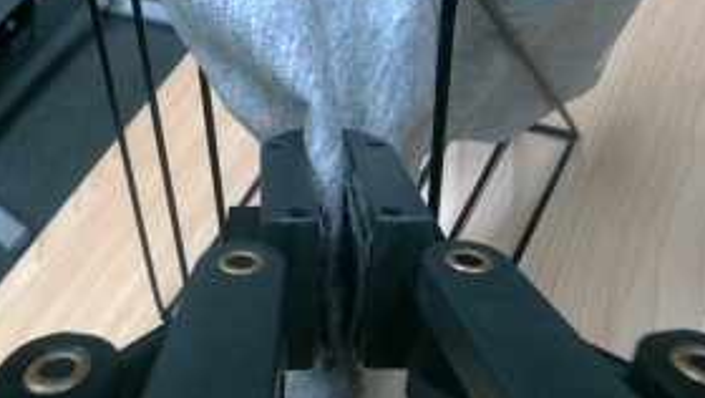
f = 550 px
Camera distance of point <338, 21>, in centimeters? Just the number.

11.2

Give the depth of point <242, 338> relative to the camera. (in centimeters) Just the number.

6.1

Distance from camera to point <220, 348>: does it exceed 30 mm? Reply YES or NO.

YES

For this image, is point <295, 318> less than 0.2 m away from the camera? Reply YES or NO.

YES

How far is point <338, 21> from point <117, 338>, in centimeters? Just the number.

26.5

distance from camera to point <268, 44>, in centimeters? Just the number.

9.6

